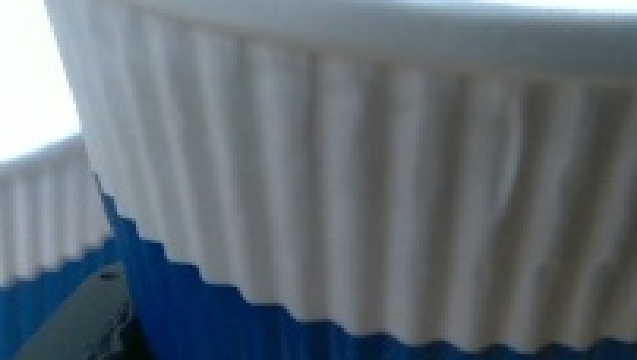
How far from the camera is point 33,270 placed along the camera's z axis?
0.108 metres

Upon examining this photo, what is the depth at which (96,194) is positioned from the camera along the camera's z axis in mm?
109

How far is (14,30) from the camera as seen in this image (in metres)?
0.150

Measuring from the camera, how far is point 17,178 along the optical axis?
9.8cm

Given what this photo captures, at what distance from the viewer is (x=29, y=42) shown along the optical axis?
0.491 ft
